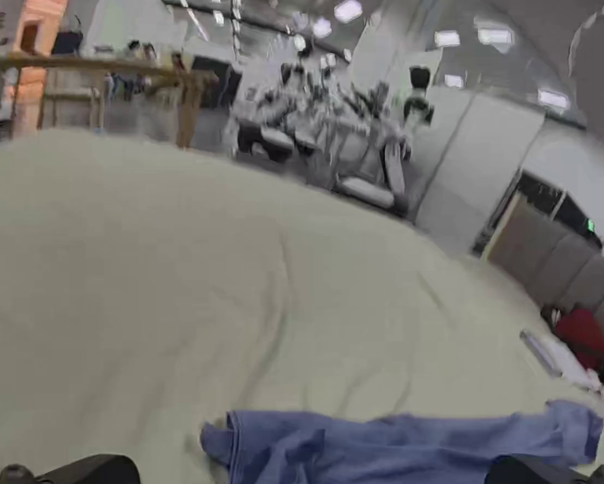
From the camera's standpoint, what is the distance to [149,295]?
1.105ft

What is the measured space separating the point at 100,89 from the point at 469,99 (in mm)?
3805

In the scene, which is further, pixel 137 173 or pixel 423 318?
pixel 137 173

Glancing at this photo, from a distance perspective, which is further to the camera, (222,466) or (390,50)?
(390,50)

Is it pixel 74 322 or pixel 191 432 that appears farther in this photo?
pixel 74 322

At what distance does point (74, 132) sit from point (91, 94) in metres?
1.905

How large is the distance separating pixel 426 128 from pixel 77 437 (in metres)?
4.284

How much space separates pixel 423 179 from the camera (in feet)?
11.828

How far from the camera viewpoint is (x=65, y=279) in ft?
0.992

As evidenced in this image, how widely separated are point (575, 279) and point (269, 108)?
3.583 meters

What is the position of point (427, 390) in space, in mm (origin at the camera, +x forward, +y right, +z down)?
(361, 170, 194)

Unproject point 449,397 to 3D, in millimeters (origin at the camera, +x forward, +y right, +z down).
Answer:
(366, 210, 210)

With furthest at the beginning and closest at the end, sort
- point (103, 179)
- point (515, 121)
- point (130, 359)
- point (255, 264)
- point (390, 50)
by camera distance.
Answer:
point (390, 50)
point (515, 121)
point (103, 179)
point (255, 264)
point (130, 359)

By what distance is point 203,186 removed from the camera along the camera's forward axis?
0.752 m

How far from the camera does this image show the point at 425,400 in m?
0.341

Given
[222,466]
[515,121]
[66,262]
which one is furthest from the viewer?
[515,121]

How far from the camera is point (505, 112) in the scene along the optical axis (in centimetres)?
267.0

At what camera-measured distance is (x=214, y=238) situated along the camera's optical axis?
519 mm

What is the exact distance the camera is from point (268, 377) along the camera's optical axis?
29.3 cm

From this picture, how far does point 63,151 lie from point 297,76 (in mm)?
3270

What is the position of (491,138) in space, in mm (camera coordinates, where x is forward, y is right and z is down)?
(2802, 1929, -1180)

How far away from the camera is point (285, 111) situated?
373.1 centimetres

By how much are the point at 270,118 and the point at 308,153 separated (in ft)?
4.545
